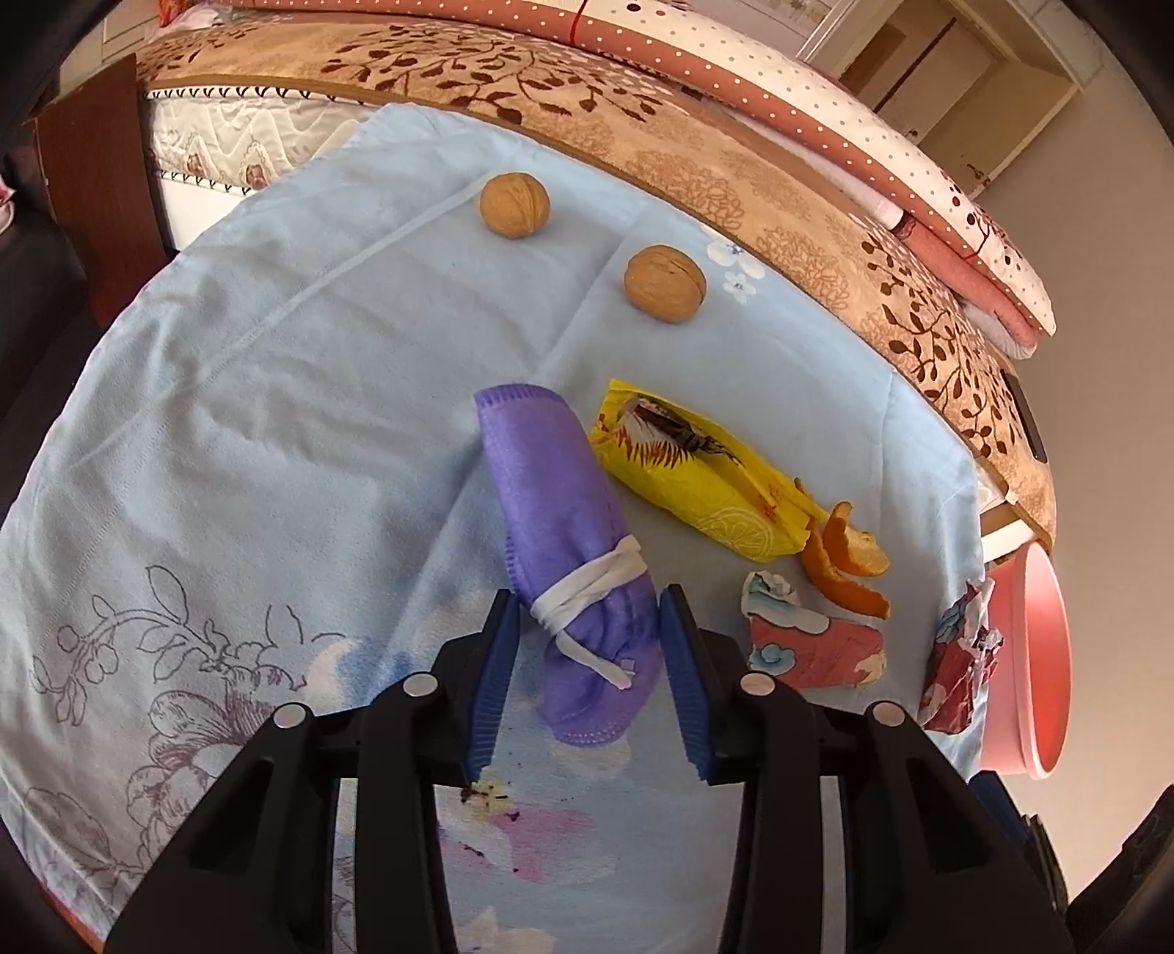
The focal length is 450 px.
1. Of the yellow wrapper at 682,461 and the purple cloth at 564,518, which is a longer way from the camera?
The yellow wrapper.
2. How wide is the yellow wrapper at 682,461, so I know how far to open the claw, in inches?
1.4 in.
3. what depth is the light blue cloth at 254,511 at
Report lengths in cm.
11.0 cm.
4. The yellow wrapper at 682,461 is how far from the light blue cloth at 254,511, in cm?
13.8 cm.
